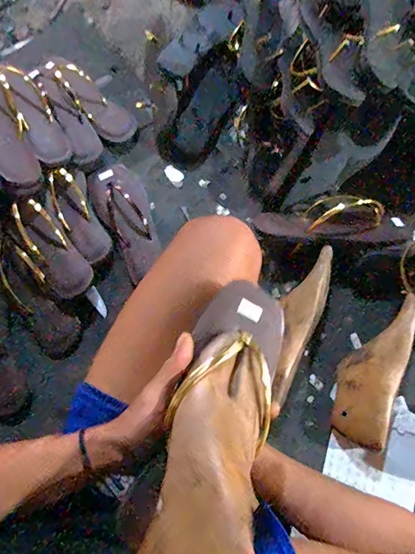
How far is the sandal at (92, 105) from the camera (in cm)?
71.1
